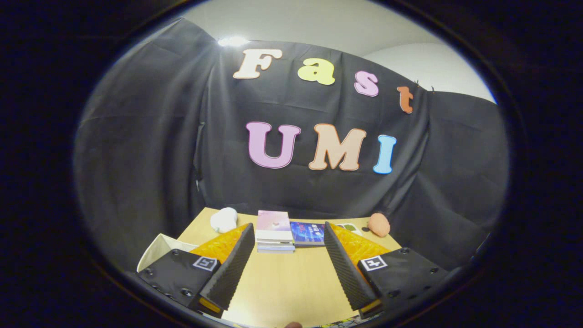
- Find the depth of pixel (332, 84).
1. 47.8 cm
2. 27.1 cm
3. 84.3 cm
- 3
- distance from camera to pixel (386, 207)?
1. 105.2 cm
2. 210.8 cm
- 1
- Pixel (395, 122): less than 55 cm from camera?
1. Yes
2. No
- 2
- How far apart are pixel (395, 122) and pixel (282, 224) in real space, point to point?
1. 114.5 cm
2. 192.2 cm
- 1
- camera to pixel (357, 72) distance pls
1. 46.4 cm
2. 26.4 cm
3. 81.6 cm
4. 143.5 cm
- 3
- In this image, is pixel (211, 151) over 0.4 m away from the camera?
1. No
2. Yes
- 2
